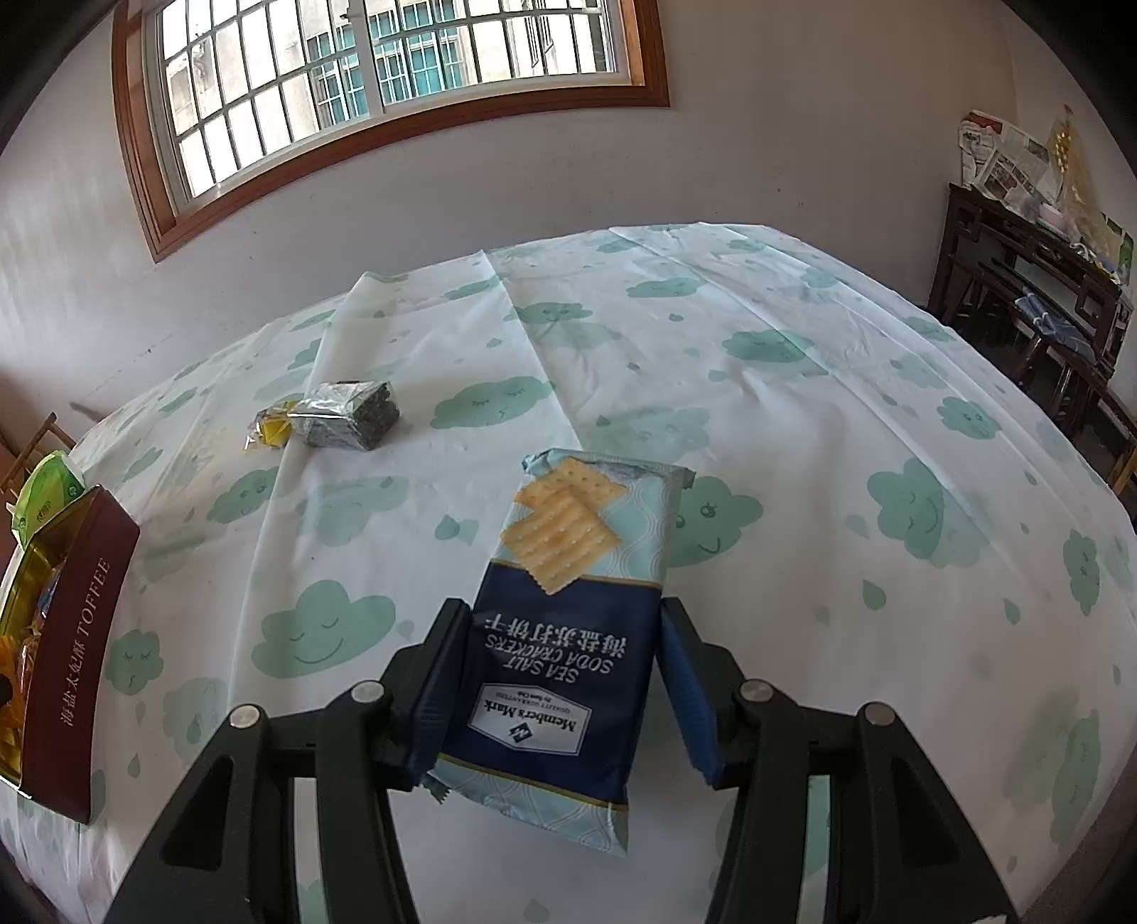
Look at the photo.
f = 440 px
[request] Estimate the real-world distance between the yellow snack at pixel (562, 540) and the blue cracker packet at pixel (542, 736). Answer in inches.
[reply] ~2.2 in.
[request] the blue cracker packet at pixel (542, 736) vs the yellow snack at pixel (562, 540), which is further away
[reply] The yellow snack.
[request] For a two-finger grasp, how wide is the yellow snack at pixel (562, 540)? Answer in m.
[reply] ~0.027 m.
